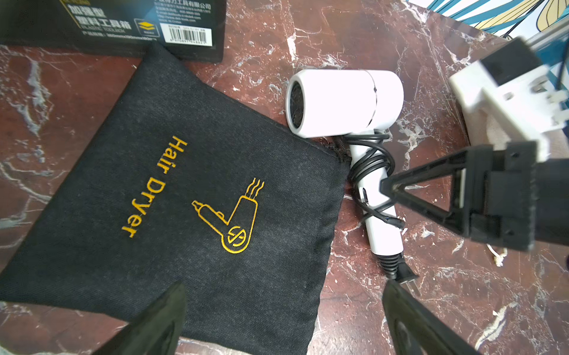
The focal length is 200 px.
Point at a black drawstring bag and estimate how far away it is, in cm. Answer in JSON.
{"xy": [196, 196], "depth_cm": 19.0}
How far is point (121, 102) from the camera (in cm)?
17.0
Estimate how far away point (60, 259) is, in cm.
14.4
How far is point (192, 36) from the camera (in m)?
0.187
